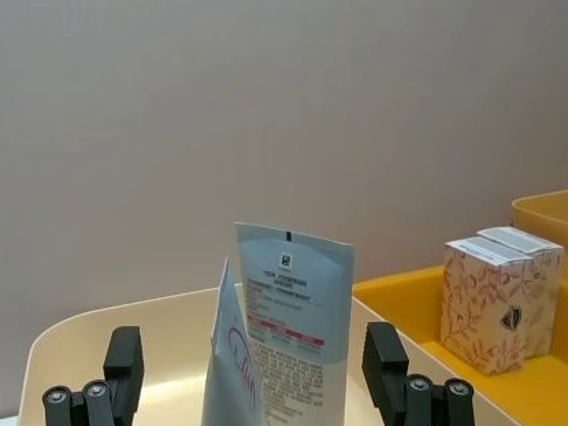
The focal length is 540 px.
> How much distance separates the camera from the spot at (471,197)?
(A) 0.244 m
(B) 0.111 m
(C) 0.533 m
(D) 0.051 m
(C) 0.533 m
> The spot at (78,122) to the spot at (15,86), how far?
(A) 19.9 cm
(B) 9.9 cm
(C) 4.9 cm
(C) 4.9 cm
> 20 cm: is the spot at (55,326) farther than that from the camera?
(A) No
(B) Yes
(B) Yes
